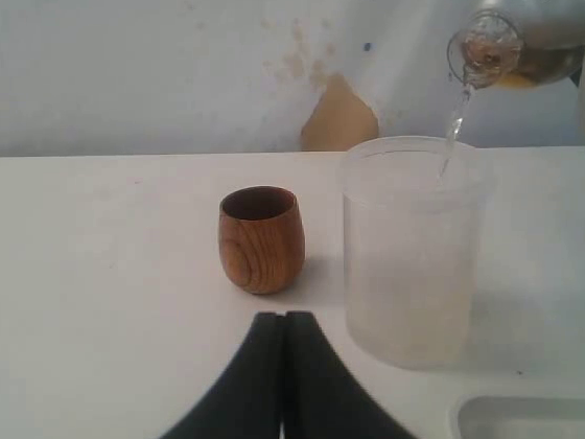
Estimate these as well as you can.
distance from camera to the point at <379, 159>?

34.9 cm

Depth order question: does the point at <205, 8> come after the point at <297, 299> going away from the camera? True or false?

true

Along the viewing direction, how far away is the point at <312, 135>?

73.5 cm

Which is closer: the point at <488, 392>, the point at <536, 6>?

the point at <536, 6>

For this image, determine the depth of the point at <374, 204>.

30.9 cm

